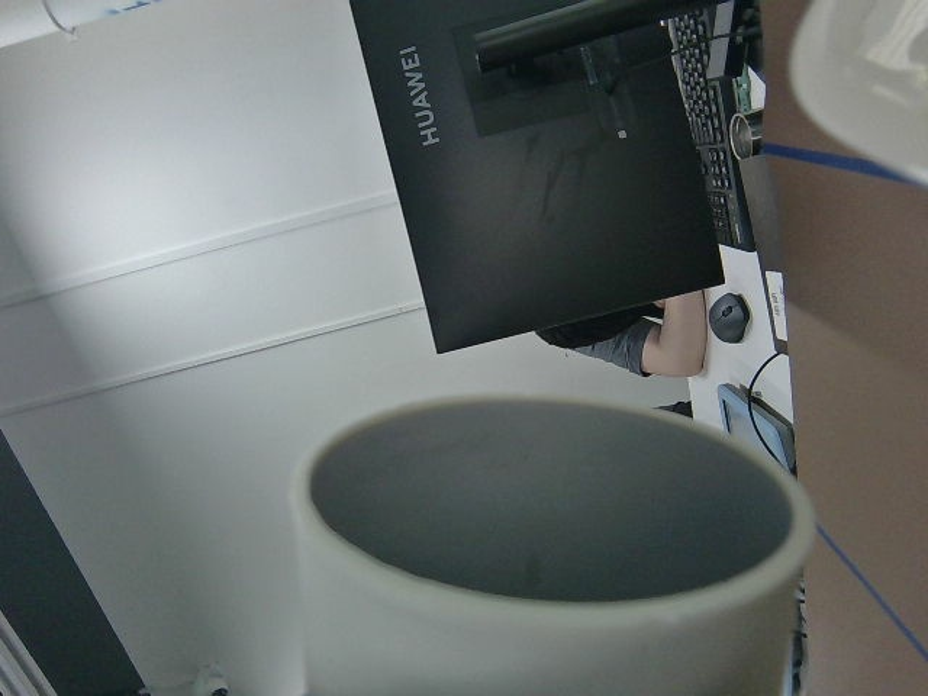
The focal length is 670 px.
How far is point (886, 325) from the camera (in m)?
0.50
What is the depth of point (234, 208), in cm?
248.7
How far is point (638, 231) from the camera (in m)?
0.70
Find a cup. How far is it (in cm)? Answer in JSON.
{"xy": [500, 547], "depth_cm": 15.4}
